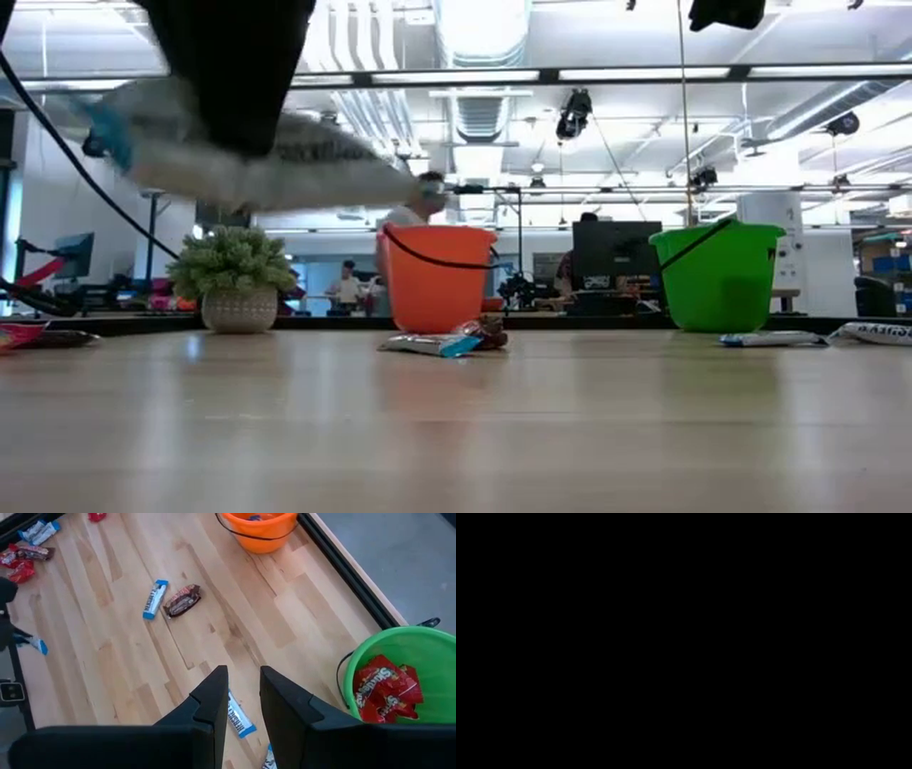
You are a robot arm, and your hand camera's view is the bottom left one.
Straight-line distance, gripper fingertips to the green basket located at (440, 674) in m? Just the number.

0.359

